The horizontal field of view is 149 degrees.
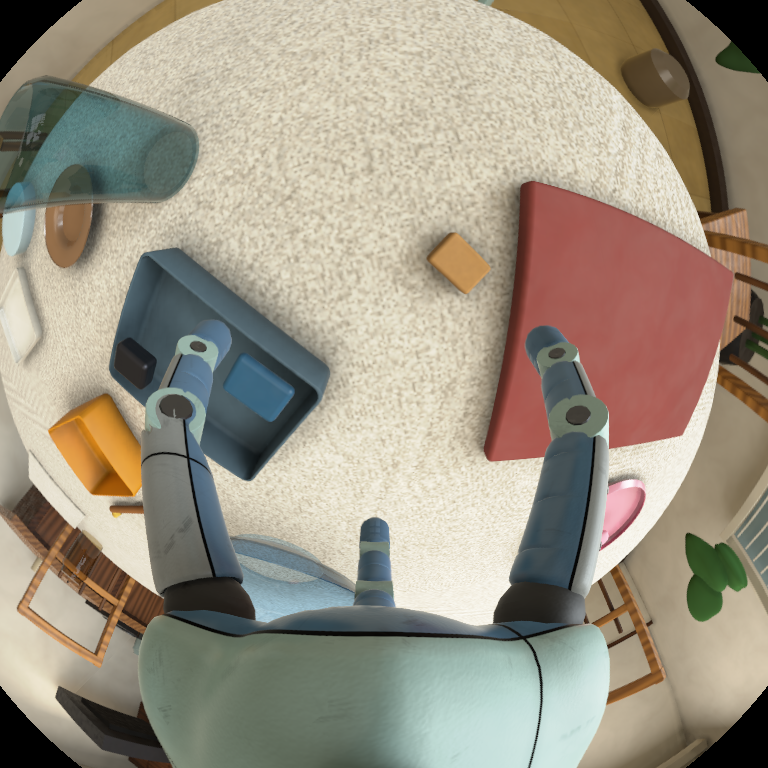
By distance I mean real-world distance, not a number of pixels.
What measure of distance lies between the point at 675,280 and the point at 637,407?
151 mm

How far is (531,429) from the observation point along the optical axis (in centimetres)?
26.0

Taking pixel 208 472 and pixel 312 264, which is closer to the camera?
pixel 208 472

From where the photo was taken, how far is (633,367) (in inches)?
9.02

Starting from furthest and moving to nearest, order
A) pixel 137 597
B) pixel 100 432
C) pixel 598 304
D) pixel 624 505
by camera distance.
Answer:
1. pixel 137 597
2. pixel 624 505
3. pixel 100 432
4. pixel 598 304

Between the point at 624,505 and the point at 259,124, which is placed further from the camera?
the point at 624,505

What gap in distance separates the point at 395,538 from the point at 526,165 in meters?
0.451

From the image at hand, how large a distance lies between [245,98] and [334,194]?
0.127 meters

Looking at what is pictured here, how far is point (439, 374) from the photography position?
0.257 metres

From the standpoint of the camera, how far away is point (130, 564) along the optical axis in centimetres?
54.7

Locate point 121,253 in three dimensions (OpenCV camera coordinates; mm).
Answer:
(-263, -131, 190)

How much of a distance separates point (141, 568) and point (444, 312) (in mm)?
1037

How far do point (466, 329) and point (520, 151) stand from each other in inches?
6.38

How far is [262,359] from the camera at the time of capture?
0.245m

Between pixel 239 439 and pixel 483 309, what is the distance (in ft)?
0.893

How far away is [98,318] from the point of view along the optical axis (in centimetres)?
21.8

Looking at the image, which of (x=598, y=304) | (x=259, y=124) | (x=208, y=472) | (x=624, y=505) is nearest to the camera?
(x=208, y=472)

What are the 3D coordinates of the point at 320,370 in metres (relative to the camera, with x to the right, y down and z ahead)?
(-0.051, -0.011, 0.231)

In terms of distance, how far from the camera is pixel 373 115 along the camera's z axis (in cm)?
15.6

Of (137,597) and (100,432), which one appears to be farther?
(137,597)

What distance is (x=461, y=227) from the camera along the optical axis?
198 mm

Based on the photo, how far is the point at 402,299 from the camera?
0.741ft

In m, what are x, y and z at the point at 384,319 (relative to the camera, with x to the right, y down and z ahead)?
(0.000, -0.052, 0.233)
